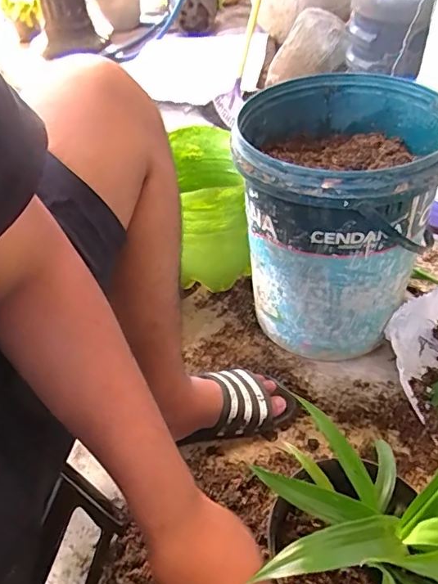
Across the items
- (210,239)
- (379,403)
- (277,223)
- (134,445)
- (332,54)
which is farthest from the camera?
(332,54)

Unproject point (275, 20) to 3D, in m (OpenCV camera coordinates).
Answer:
(0.193, -0.922, 1.715)

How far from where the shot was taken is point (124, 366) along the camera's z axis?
1.297ft

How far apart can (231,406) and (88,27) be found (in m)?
1.94

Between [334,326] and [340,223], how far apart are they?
0.21 metres

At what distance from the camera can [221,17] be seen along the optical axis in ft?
7.70

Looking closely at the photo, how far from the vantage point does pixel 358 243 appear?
0.67m

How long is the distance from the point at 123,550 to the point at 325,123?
0.73 m

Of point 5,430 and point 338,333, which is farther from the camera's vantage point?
point 338,333

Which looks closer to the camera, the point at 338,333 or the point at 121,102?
the point at 121,102

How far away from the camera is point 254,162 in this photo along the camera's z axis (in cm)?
65.4

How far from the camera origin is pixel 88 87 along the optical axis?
0.51 metres

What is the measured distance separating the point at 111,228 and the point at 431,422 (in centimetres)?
55.8

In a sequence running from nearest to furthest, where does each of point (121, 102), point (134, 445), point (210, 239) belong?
point (134, 445), point (121, 102), point (210, 239)

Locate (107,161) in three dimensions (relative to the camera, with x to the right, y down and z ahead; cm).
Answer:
(-11.3, -13.2, 50.5)

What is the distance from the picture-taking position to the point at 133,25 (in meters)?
2.29

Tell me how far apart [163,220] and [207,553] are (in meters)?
0.35

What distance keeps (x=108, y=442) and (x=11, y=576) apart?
0.12 m

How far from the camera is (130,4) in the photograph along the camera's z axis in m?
2.25

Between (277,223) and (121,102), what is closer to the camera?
(121,102)

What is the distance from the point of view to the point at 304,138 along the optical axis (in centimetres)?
85.4

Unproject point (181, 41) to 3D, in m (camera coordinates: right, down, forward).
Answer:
(-0.153, -1.021, 2.055)

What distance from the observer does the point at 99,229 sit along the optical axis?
492mm
